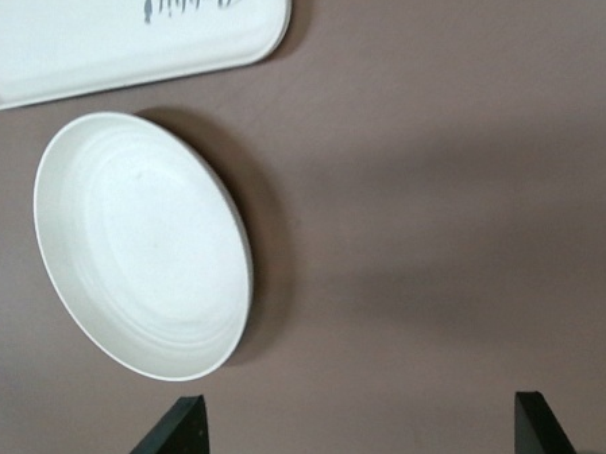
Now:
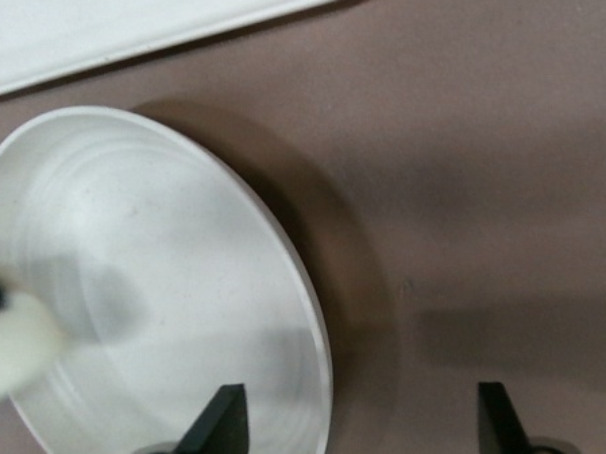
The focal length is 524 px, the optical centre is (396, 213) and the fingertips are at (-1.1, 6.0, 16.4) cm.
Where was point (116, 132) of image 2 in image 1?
[128, 127]
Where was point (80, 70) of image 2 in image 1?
[107, 88]
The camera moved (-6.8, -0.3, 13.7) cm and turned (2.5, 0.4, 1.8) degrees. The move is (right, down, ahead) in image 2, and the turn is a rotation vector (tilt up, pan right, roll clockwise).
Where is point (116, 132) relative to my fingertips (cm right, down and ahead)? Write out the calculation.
In image 1: (128, 127)
Lens distortion: small
With the camera's turn undone = (128, 127) rotated by (-2.5, -0.4, -1.8) degrees = (123, 159)
Parallax in y = 159 - 132 = 27 px
Pixels from centre = 159 - 213 = -54 px
Depth = (focal length * move down - pixels from centre * move ahead) / parallax = (524 * (-0.3) - (-54) * 13.7) / 27 = (-157.2 - (-739.8)) / 27 = 582.6 / 27 = 21.6 cm
Right of the camera = (x - centre x) * depth / focal length = (116 - 396) * 21.6 / 524 = -11.5 cm
Down from the camera = (y - centre y) * depth / focal length = (132 - 213) * 21.6 / 524 = -3.3 cm
From the fingertips = (right, down, depth) - fingertips = (-11.5, -3.3, 21.6) - (-1.1, 6.0, 16.4) = (-10.4, -9.3, 5.2) cm
Would closing now pinch that exact spot? no
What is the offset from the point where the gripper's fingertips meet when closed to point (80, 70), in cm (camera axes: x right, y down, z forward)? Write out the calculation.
In image 1: (107, 88)
Lens distortion: small
With the camera's turn undone = (107, 88) rotated by (-2.5, -0.4, -1.8) degrees = (101, 121)
Parallax in y = 121 - 70 = 51 px
Pixels from centre = 121 - 213 = -92 px
Depth = (focal length * move down - pixels from centre * move ahead) / parallax = (524 * (-0.3) - (-92) * 13.7) / 51 = (-157.2 - (-1260.4)) / 51 = 1103.2 / 51 = 21.6 cm
Right of the camera: about -13.2 cm
Down from the camera: about -6.0 cm
From the fingertips = (right, down, depth) - fingertips = (-13.2, -6.0, 21.6) - (-1.1, 6.0, 16.4) = (-12.1, -12.0, 5.2) cm
Would closing now pinch that exact spot? no
